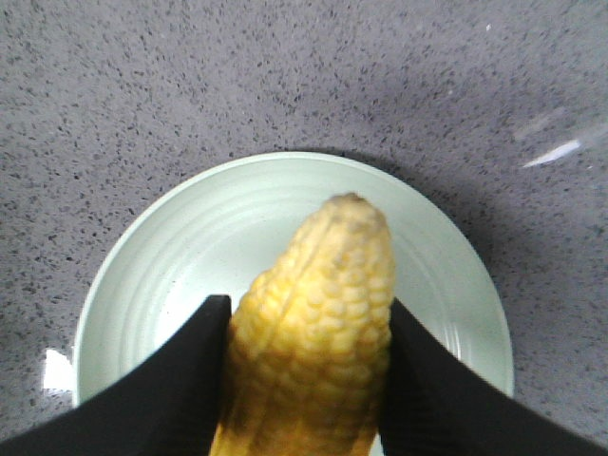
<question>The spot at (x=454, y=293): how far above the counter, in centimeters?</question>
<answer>It's 2.3 centimeters up.</answer>
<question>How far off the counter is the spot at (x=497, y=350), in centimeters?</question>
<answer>Its height is 2.8 centimeters.</answer>
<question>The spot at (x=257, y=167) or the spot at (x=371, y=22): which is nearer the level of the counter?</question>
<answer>The spot at (x=371, y=22) is lower.</answer>
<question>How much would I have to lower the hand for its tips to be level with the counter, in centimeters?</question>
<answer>The drop is 12.8 centimeters.</answer>
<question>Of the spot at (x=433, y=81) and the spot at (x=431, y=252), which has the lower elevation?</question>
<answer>The spot at (x=433, y=81) is lower.</answer>
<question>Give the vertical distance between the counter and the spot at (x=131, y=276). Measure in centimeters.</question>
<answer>Its height is 1.8 centimeters.</answer>
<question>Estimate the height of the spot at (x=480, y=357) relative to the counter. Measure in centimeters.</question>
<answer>It's 2.5 centimeters up.</answer>
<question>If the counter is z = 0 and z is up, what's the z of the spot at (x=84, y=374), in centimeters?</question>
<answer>Its height is 2.7 centimeters.</answer>
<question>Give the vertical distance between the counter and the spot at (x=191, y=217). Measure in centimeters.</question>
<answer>It's 1.8 centimeters up.</answer>
